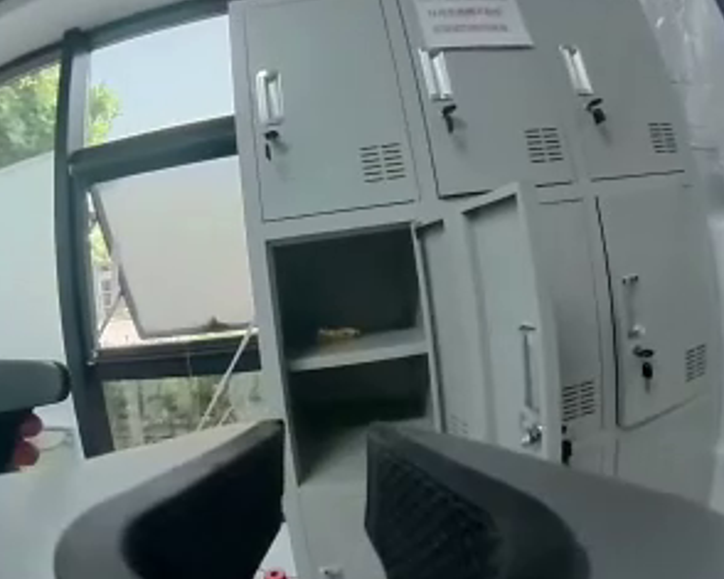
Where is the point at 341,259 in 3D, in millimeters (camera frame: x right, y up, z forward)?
(-56, 79, 991)

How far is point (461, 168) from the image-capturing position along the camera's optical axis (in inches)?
23.24

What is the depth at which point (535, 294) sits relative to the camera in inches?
14.50

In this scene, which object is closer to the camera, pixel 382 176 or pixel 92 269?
pixel 382 176

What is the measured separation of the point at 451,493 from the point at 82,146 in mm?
1828

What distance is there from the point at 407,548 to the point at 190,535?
0.192ft

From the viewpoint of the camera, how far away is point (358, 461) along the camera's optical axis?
678mm

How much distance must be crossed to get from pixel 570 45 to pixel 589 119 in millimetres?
157

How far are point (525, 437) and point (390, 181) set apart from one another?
1.370 feet

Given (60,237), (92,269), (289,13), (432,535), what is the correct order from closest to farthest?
(432,535), (289,13), (60,237), (92,269)

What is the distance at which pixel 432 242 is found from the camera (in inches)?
22.71

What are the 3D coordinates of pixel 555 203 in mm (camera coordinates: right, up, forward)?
(337, 143, 602)

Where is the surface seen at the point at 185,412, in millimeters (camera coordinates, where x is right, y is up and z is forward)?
(-704, -516, 1394)

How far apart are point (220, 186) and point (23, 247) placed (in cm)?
102.2

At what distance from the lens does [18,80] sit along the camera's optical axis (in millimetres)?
1245

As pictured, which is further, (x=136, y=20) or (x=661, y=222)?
(x=136, y=20)

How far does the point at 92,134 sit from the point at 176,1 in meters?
0.714

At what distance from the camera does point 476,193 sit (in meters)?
0.598

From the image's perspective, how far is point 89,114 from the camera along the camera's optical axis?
1.303 m

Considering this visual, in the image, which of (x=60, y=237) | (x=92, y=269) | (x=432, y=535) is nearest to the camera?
(x=432, y=535)

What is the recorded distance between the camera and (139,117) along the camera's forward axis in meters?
1.314

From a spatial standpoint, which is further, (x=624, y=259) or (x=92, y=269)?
(x=92, y=269)

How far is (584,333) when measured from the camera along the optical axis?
611 mm
